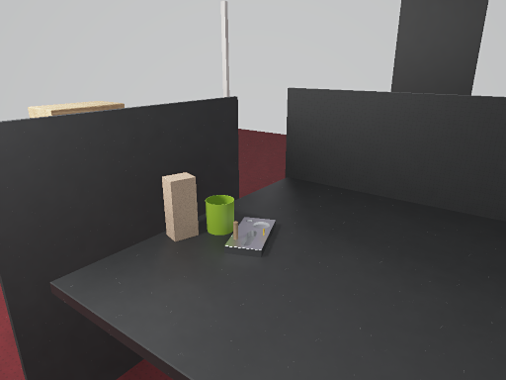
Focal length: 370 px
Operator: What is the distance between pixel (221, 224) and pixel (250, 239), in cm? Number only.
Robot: 9
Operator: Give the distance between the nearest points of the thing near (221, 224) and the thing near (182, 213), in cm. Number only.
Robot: 3
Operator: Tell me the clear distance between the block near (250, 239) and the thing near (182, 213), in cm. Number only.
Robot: 10
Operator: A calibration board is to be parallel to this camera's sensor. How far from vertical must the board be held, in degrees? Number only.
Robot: 19
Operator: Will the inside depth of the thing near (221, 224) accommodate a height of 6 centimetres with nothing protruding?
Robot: Yes
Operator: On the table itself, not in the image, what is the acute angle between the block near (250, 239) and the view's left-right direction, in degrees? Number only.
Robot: 76
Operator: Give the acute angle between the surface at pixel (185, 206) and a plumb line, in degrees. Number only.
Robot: 0
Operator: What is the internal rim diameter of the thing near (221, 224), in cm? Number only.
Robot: 8
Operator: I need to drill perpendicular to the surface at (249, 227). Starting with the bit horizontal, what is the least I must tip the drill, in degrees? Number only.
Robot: 85
